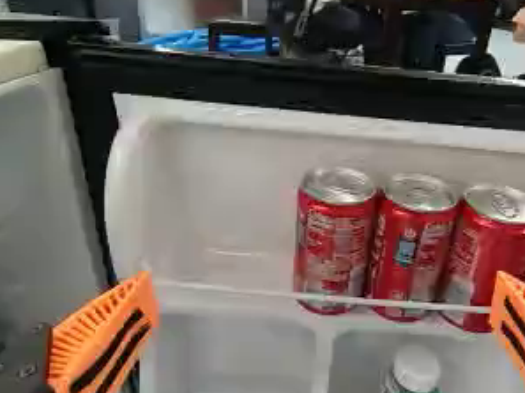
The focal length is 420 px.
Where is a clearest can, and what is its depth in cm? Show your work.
Position in the image: (336, 199)
Opposite edges: (327, 292), (340, 169)
Apparent size = √((340 − 327)² + (292 − 169)²) = 124 px
True size ≈ 9.0 cm
Distance from the camera = focal length × true size ÷ apparent size = 420 × 9.0 ÷ 124 = 30.5 cm
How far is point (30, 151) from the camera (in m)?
0.327
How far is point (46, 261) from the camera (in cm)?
37.9
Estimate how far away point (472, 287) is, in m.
0.301
